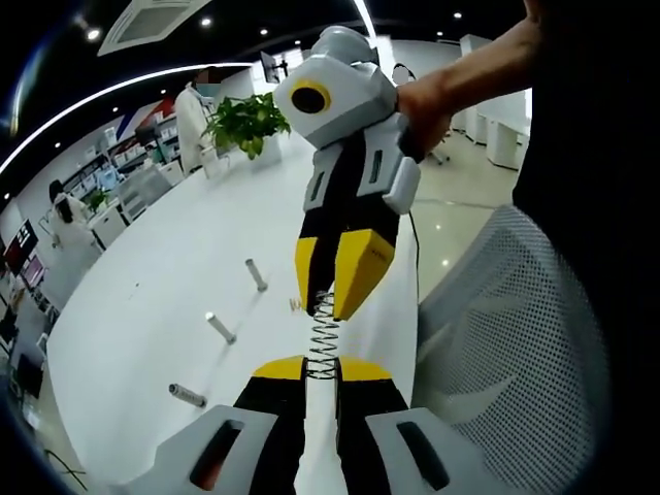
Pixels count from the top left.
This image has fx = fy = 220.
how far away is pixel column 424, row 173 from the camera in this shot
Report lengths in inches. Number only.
95.5

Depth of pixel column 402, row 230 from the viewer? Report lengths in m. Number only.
0.373

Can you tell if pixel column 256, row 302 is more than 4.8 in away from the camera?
yes

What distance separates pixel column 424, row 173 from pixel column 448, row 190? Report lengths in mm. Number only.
513

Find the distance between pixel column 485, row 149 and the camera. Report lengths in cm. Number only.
313.5

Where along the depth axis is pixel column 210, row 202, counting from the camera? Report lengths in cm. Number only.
64.0

